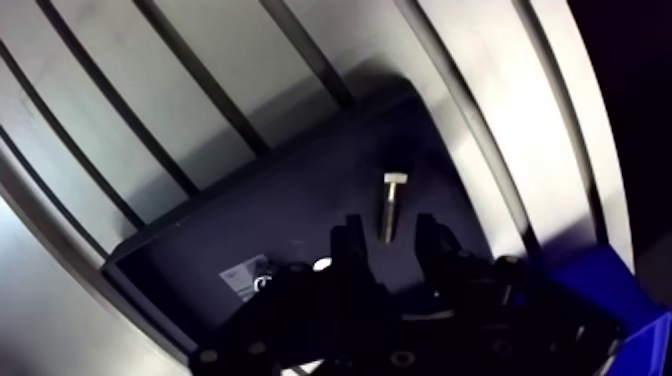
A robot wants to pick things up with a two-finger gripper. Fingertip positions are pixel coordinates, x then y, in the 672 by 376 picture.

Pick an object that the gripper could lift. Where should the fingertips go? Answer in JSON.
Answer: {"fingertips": [[357, 198], [419, 199]]}

